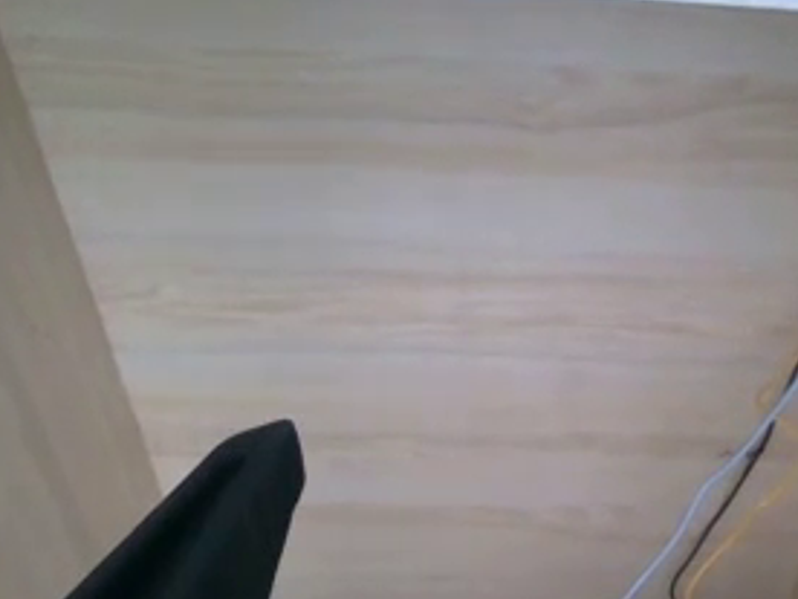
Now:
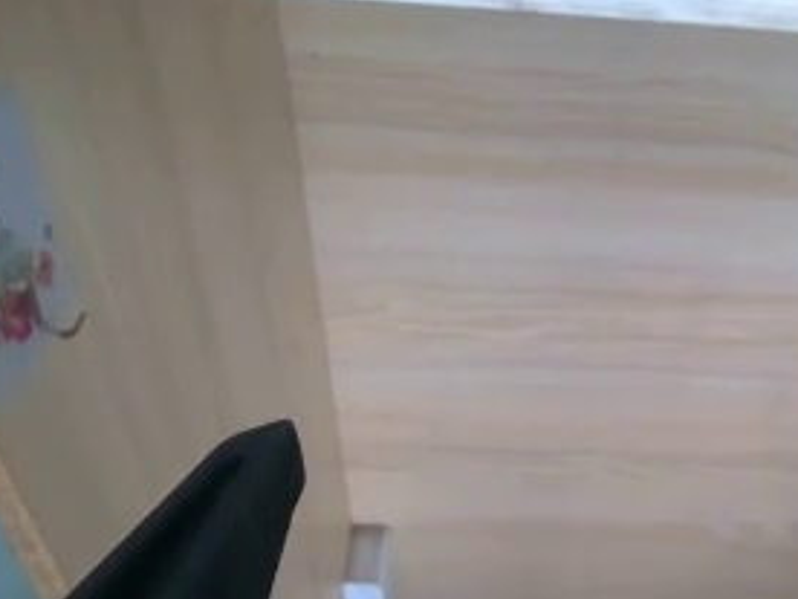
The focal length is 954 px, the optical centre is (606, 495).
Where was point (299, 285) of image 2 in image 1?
[40, 265]
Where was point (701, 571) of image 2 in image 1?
[531, 555]
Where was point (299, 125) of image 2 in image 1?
[29, 110]
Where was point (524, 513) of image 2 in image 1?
[339, 496]
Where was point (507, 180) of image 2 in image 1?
[246, 162]
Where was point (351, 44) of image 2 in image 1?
[62, 30]
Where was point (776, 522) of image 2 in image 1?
[595, 505]
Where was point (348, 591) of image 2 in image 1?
hidden
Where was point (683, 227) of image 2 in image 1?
[433, 207]
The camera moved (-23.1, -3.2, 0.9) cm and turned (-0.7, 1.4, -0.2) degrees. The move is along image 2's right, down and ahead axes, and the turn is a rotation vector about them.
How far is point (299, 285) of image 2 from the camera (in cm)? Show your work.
Same point in image 1: (40, 265)
Lens distortion: small
Corrected for the turn = (40, 265) rotated by (0.7, -1.4, 0.2) degrees = (7, 247)
Disparity in x = 7 - 299 = -292 px
Pixels from centre = 7 - 606 = -599 px
Depth = (focal length * move right - pixels from centre * move ahead) / disparity = (954 * (-23.1) - (-599) * 0.9) / (-292) = (-22037.4 - (-539.1)) / (-292) = -21498.3 / (-292) = 73.6 cm
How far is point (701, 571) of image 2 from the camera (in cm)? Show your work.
Same point in image 1: (531, 555)
Lens distortion: small
Corrected for the turn = (531, 555) rotated by (0.7, -1.4, 0.2) degrees = (507, 543)
Disparity in x = 507 - 701 = -194 px
Pixels from centre = 507 - 606 = -99 px
Depth = (focal length * move right - pixels from centre * move ahead) / disparity = (954 * (-23.1) - (-99) * 0.9) / (-194) = (-22037.4 - (-89.1)) / (-194) = -21948.3 / (-194) = 113.1 cm
